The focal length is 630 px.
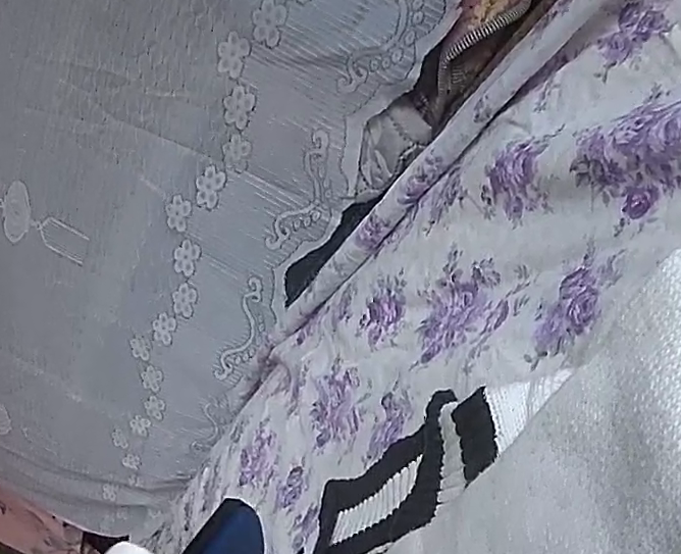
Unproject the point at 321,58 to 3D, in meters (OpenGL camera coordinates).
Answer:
(-0.027, 0.215, -0.601)

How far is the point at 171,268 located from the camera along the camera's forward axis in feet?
2.695

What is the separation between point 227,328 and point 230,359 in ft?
0.172

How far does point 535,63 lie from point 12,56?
2.247 ft

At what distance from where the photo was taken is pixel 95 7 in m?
0.644

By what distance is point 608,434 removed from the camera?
0.155m

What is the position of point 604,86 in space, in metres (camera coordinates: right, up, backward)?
(0.126, 0.098, -0.282)

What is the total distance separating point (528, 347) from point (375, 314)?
0.208 meters

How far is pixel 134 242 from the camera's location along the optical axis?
81.1cm

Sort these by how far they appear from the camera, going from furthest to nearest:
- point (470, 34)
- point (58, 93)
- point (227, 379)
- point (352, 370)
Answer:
point (227, 379), point (58, 93), point (470, 34), point (352, 370)

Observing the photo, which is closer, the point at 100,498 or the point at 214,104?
the point at 214,104

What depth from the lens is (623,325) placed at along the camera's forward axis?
0.542ft

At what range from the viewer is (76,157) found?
0.761 m

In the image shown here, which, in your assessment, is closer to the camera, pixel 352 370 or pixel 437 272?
pixel 437 272

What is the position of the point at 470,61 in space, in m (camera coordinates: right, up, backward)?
(0.117, 0.211, -0.578)

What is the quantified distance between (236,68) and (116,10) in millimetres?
169

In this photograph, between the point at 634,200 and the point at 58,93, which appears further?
the point at 58,93

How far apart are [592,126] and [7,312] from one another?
3.073 ft

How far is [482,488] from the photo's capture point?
199mm

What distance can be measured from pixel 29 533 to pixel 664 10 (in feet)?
6.308

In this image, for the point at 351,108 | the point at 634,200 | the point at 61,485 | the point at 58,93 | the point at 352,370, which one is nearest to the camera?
the point at 634,200

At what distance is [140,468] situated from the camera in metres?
1.063

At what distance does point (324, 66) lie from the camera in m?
0.608
